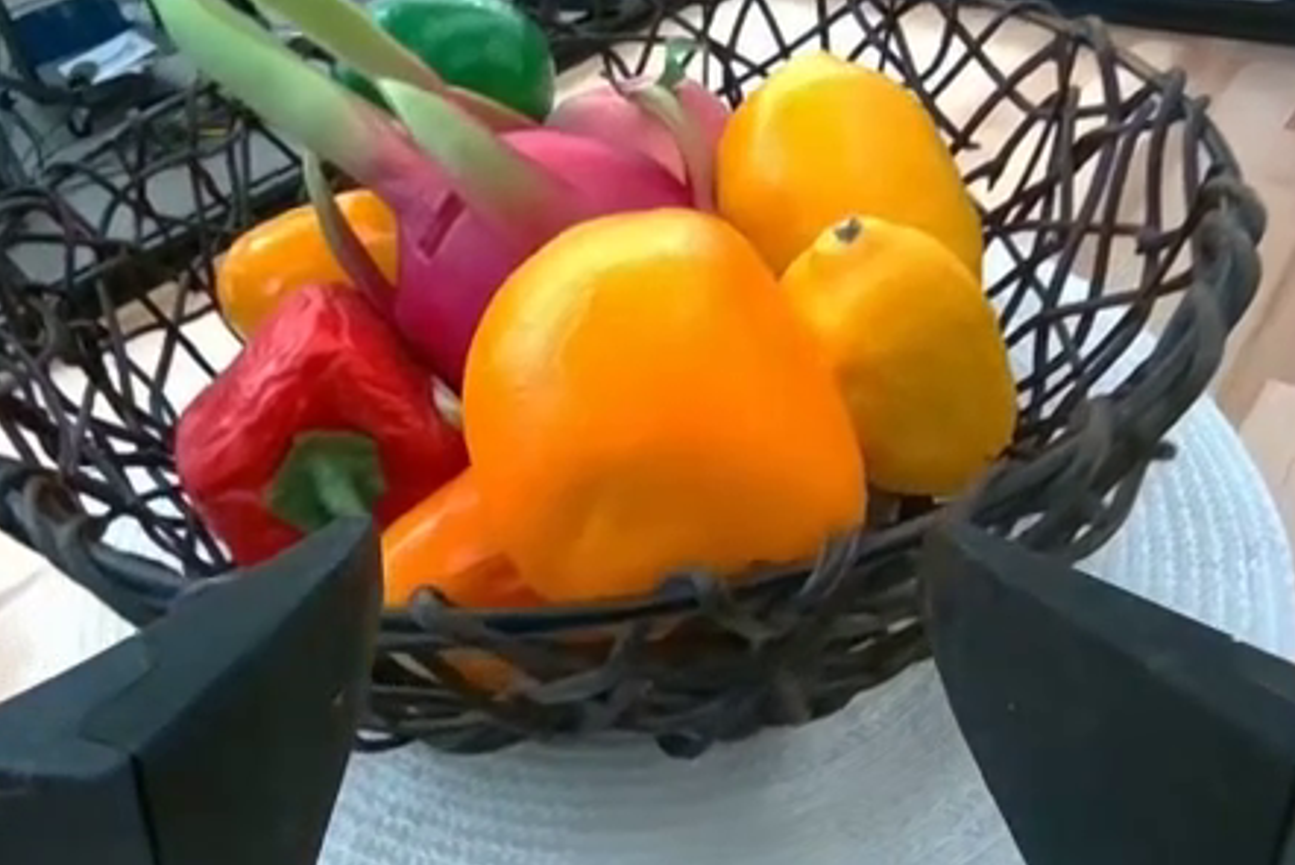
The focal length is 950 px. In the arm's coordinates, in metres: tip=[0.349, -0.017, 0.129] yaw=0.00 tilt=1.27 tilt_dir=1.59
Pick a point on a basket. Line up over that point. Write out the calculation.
Basket: pixel (654, 670)
Going straight down, the gripper lands: below the image
Offset right in the image ≈ 0.002 m
Offset up in the image ≈ 0.017 m
Image right, in the arm's axes = (cos(yaw), sin(yaw)) = (cos(0.00), sin(0.00)) = (1.000, 0.000)
Image up, in the arm's axes = (-sin(yaw), cos(yaw)) = (0.000, 1.000)
Move = offset right · image right + offset up · image up = 0.002 · (1.000, 0.000) + 0.017 · (0.000, 1.000) = (0.002, 0.017) m
Target = tip + move = (0.349, -0.017) + (0.002, 0.017) = (0.351, 0.000) m
Length of the move = √(0.002² + 0.017²) = 0.017 m
Lined up to begin with (within 0.02 m)? 0.017 < 0.02, so yes
